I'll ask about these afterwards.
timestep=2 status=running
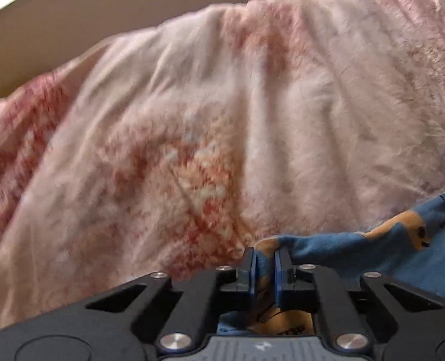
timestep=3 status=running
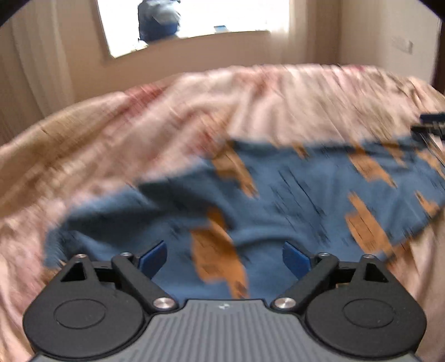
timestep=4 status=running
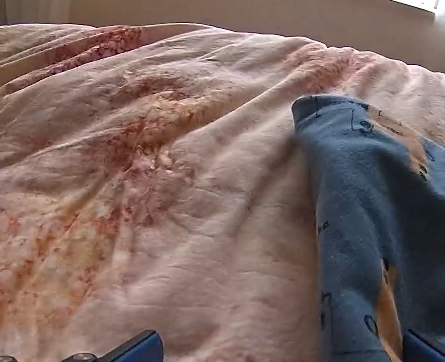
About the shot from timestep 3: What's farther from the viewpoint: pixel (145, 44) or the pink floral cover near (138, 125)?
pixel (145, 44)

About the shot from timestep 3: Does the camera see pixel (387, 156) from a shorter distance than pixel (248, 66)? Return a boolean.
true

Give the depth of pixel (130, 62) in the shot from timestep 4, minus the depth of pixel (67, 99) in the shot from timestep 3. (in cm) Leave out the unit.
-83.3

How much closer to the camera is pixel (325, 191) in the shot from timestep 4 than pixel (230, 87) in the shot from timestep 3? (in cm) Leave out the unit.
22.3

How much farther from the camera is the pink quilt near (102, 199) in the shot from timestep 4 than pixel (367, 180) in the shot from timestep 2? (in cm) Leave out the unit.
3.7

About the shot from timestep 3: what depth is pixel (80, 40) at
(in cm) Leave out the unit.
99.1

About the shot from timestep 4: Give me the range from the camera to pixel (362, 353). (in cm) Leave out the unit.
11.8

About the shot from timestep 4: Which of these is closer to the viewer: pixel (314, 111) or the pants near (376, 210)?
pants near (376, 210)

